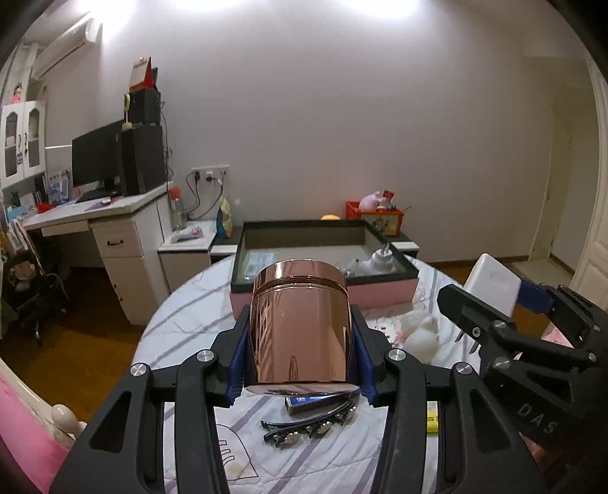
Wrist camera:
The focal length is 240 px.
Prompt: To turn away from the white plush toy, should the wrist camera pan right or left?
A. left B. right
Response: A

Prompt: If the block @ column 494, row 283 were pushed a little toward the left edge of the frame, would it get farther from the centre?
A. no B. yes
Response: A

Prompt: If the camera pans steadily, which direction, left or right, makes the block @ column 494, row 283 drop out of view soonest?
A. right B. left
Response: B

